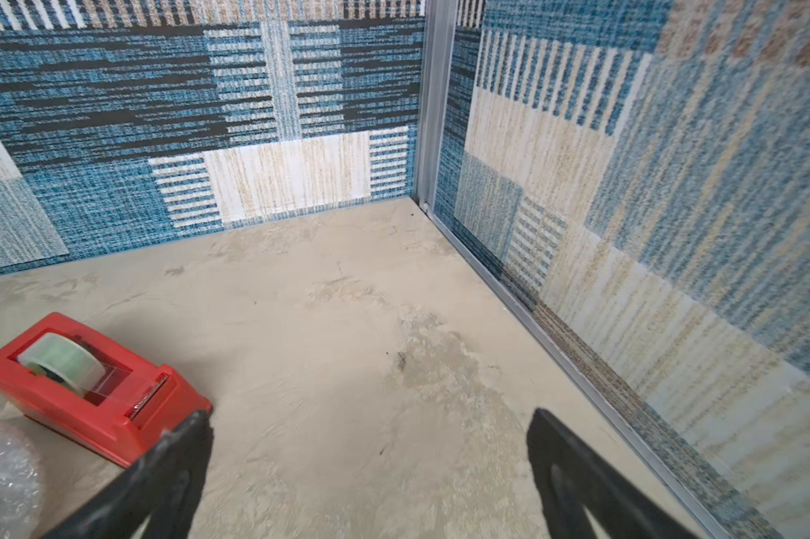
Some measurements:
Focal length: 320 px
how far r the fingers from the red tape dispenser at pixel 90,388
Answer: Approximately 26.1 cm.
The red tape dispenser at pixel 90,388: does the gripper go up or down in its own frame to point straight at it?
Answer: Down.
